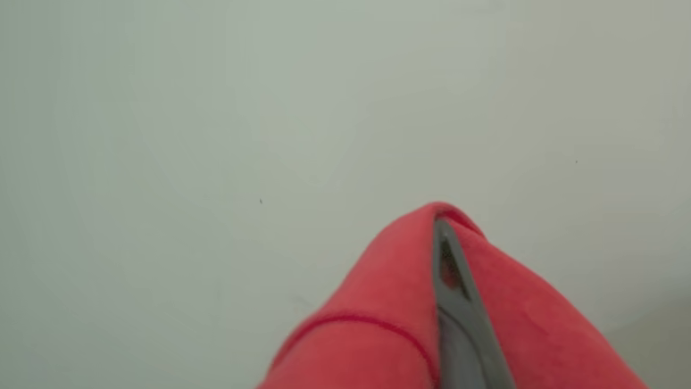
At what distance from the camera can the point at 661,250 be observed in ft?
2.479

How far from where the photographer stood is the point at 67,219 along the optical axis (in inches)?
26.16

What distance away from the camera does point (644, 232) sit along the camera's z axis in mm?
750

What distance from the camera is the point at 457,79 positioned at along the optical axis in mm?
699

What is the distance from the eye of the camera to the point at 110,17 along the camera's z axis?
0.653m

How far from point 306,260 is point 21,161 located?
39.7 centimetres

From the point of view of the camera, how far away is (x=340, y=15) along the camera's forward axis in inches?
26.67

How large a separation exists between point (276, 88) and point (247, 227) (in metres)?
0.211

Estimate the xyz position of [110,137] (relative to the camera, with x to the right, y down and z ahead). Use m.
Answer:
(-0.318, -0.077, 0.664)

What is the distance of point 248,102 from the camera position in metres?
0.677

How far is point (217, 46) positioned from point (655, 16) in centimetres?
75.8

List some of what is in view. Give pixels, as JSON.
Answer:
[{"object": "plain red garment", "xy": [370, 350]}]

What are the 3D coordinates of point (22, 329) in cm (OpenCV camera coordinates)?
(-43.9, 18.7, 66.7)

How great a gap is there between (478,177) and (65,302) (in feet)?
2.083

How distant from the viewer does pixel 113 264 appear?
67.4 cm
